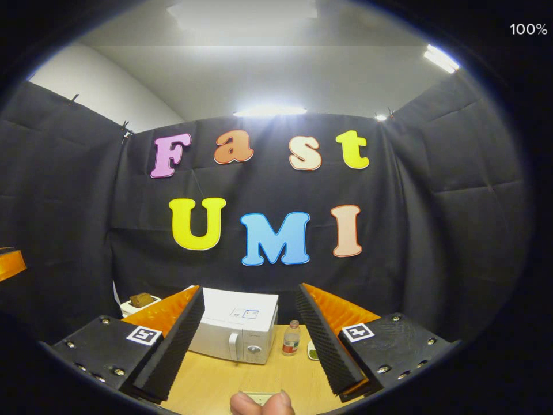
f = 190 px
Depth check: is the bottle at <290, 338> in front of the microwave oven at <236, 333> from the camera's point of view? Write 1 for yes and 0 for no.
0
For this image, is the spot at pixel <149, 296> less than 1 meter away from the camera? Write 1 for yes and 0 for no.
1
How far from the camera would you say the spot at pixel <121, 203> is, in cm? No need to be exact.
approx. 81 centimeters
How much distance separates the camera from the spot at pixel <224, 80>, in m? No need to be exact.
approx. 1.55 meters
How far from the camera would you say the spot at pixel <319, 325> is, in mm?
approx. 88 millimeters
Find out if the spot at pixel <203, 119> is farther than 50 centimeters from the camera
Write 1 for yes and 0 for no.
1
